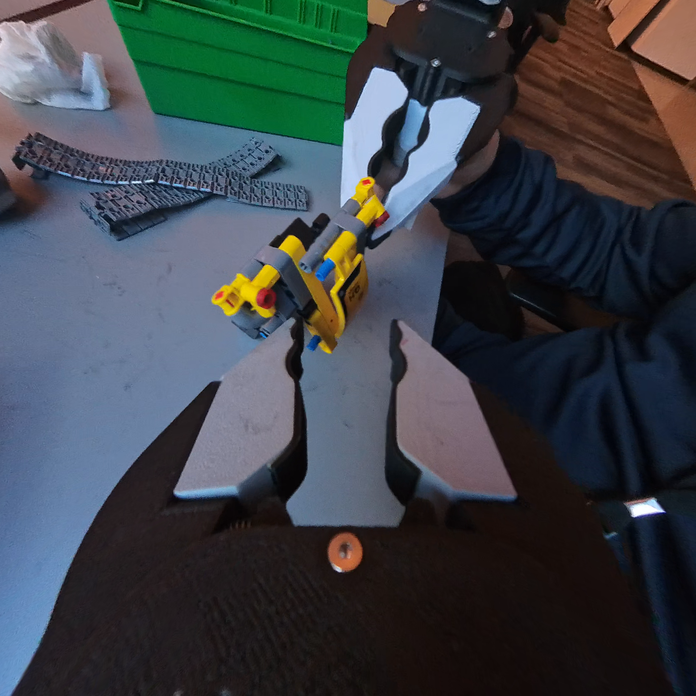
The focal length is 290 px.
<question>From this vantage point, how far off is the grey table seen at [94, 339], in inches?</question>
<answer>8.7 inches</answer>
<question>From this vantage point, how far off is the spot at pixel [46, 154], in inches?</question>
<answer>10.4 inches</answer>
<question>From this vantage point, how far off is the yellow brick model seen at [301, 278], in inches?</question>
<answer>5.1 inches</answer>
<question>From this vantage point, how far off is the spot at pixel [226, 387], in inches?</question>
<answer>3.5 inches</answer>
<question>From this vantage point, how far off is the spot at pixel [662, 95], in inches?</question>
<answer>134.2 inches</answer>
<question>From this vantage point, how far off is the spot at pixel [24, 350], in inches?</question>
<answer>8.1 inches</answer>
